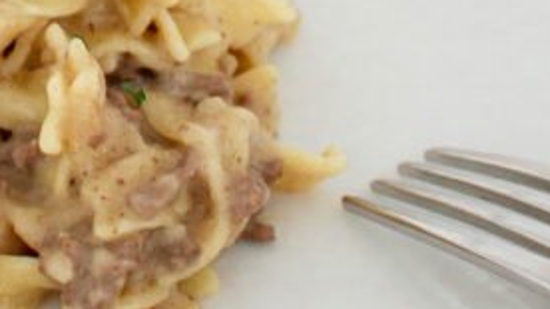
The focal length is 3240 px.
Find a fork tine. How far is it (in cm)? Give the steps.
Location: (439, 238)
Edge pixels: (343, 194), (541, 282)
Size in the image = √((541 - 343)² + (282 - 194)²) = 217 px
Real size ≈ 4.1 cm
Depth = focal length · real size / size in the image = 3240 · 4.1 / 217 = 61.2 cm
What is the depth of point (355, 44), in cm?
68.2
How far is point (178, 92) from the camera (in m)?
0.642
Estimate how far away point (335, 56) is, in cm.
67.8
